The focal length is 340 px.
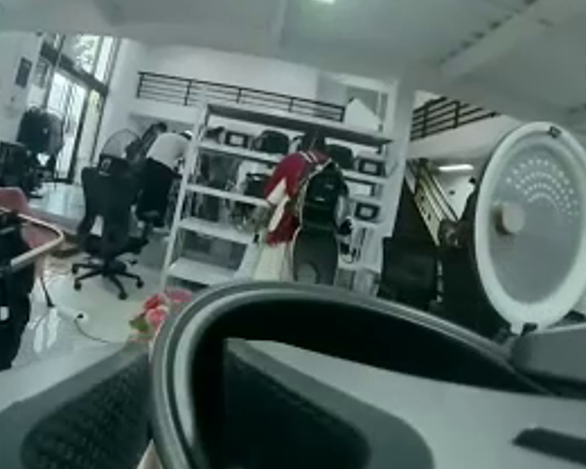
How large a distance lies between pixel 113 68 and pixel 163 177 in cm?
202.9

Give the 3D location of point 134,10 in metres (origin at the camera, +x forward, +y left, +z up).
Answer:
(2.973, 1.647, 2.512)

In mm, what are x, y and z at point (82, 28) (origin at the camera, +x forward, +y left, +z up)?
(2957, 2340, 2411)

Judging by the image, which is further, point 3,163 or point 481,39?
point 3,163

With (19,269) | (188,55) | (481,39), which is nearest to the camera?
(19,269)

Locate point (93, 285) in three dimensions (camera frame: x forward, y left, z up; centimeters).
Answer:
(250.8, 162.2, -47.5)

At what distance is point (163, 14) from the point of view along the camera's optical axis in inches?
120.13

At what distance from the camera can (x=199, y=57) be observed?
14.213 feet

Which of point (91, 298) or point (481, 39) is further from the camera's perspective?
point (481, 39)

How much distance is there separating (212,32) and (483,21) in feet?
8.830

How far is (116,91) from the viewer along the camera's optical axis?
408.5cm

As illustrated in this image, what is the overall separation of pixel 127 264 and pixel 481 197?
124.48 inches

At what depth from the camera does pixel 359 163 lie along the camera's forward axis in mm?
3396

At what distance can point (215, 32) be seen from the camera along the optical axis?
3.273 metres

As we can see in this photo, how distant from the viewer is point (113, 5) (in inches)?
110.55

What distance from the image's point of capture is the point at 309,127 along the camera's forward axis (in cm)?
328.2

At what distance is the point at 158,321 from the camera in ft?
1.421

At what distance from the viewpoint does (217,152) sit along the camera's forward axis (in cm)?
316.7

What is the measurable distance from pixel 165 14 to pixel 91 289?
299.6cm

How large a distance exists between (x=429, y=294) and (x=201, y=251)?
8.426ft

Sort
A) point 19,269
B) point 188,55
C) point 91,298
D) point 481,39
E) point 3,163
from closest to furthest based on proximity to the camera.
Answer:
point 19,269, point 91,298, point 481,39, point 3,163, point 188,55

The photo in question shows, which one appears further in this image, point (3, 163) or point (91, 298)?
point (3, 163)

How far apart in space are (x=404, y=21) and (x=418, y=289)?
7.690 ft
